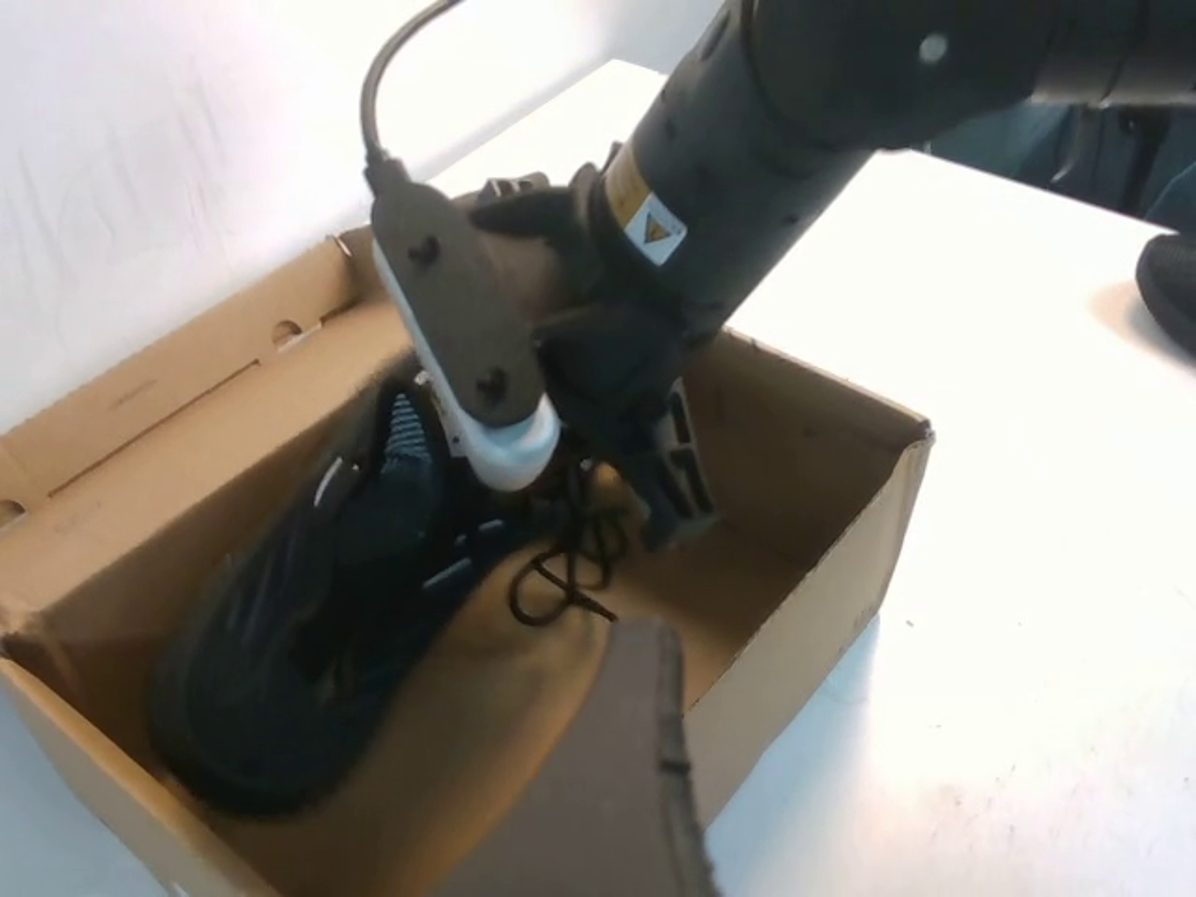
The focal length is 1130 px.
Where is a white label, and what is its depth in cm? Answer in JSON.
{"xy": [654, 228], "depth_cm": 32.2}
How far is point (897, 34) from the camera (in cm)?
26.3
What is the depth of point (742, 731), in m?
0.46
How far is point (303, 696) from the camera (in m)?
0.44
